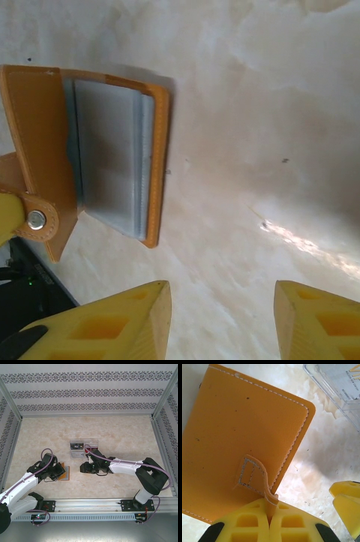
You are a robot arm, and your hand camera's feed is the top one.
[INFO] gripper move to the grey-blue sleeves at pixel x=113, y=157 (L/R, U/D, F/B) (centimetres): left 6.6, up 0.8, forward 10.0
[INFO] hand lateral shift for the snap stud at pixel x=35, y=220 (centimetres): left 9.4
